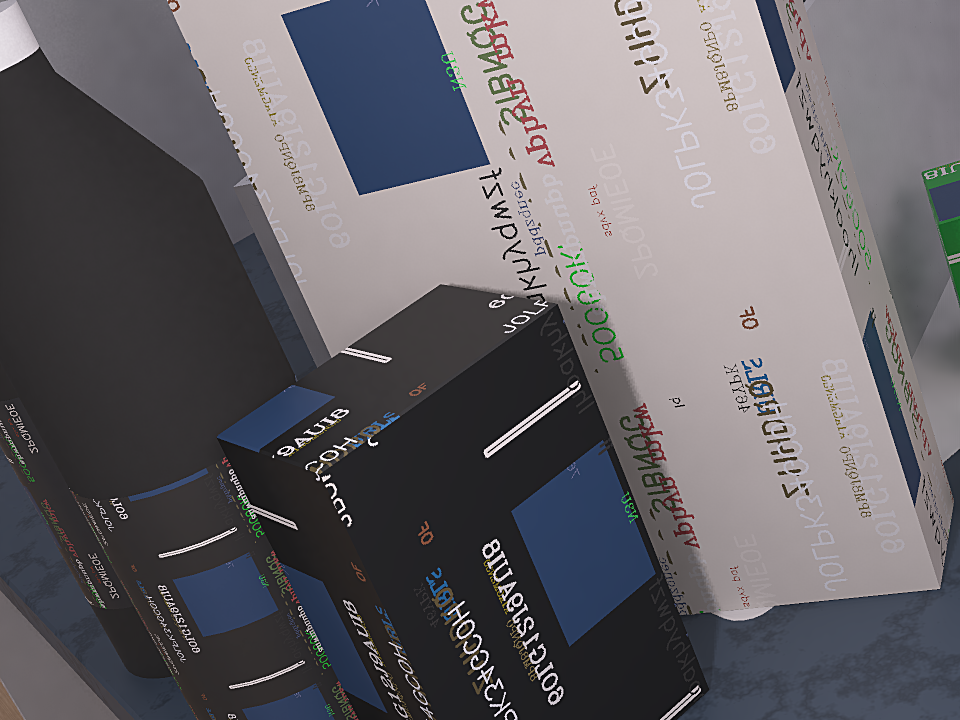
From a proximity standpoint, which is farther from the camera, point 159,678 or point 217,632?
point 159,678

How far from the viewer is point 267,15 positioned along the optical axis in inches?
23.39

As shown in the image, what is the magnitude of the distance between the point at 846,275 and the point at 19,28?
28.2 cm

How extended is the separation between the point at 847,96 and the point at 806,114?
185 millimetres

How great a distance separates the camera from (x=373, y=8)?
0.580 m

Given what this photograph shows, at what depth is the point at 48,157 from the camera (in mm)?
545

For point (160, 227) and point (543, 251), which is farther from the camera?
point (543, 251)

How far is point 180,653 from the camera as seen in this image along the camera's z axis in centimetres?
61.1

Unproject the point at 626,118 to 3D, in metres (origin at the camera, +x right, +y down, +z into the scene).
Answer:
(0.048, -0.080, 0.572)

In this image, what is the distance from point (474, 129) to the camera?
59.2 cm

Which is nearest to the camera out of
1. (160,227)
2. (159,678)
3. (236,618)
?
(160,227)

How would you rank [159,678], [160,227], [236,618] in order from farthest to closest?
[159,678] > [236,618] > [160,227]

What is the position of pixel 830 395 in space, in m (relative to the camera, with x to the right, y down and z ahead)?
(0.122, 0.012, 0.602)

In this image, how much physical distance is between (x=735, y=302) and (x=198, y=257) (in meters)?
0.183

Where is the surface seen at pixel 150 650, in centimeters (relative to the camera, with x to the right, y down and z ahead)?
(-14.7, 13.0, 77.3)

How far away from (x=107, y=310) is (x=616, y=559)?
0.623 feet

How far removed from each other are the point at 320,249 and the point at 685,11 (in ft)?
0.554

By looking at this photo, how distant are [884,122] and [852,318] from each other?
22.5 centimetres

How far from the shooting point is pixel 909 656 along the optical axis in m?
0.604

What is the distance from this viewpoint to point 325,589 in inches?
22.40

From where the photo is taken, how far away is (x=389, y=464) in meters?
0.531

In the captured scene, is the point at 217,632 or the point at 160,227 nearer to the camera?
the point at 160,227

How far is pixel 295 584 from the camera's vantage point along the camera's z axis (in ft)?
1.934
